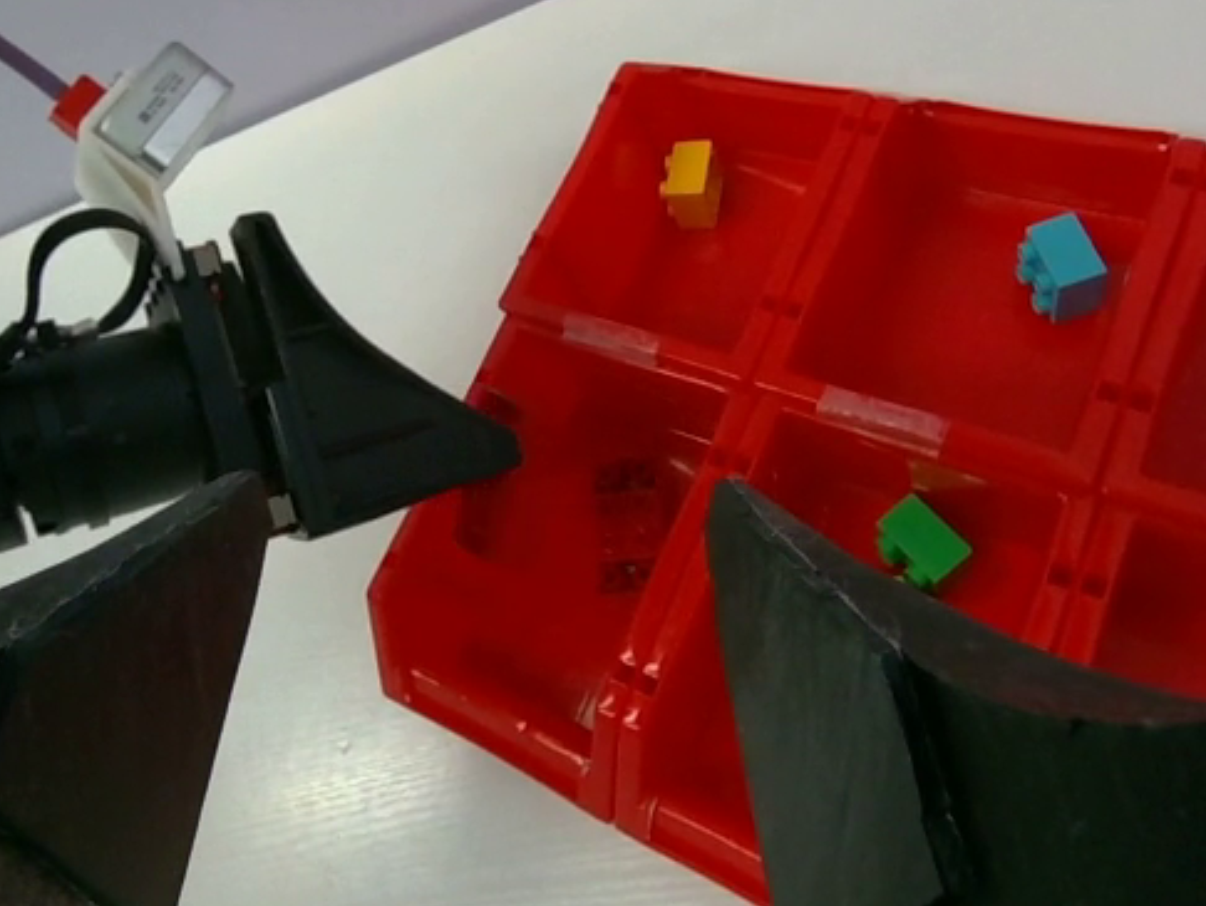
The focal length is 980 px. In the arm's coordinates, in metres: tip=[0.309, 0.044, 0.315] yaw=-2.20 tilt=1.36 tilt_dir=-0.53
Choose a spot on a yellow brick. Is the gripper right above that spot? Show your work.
Yellow brick: pixel (693, 179)
Where the gripper would land: (806, 726)
Error right in the image ≈ -0.019 m
Error up in the image ≈ 0.250 m
Image right, in the arm's axes = (cos(yaw), sin(yaw)) = (cos(-2.20), sin(-2.20)) = (-0.589, -0.808)
Image up, in the arm's axes = (-sin(yaw), cos(yaw)) = (0.808, -0.589)
Move = error right × image right + error up × image up = -0.019 × (-0.589, -0.808) + 0.250 × (0.808, -0.589) = (0.213, -0.132) m
New position = tip + move = (0.309, 0.044) + (0.213, -0.132) = (0.522, -0.088) m
Distance to move = √(0.213² + (-0.132)²) = 0.251 m
Lined up (within 0.02 m)? 0.251 ≥ 0.02, so no
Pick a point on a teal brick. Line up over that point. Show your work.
Teal brick: pixel (1060, 264)
Where the gripper would land: (806, 726)
Error right in the image ≈ 0.126 m
Error up in the image ≈ 0.166 m
Image right, in the arm's axes = (cos(yaw), sin(yaw)) = (cos(-2.20), sin(-2.20)) = (-0.589, -0.808)
Image up, in the arm's axes = (-sin(yaw), cos(yaw)) = (0.808, -0.589)
Move = error right × image right + error up × image up = 0.126 × (-0.589, -0.808) + 0.166 × (0.808, -0.589) = (0.060, -0.200) m
New position = tip + move = (0.309, 0.044) + (0.060, -0.200) = (0.369, -0.156) m
Distance to move = √(0.060² + (-0.200)²) = 0.209 m
Lined up before the move (within 0.02 m)? 0.209 ≥ 0.02, so no
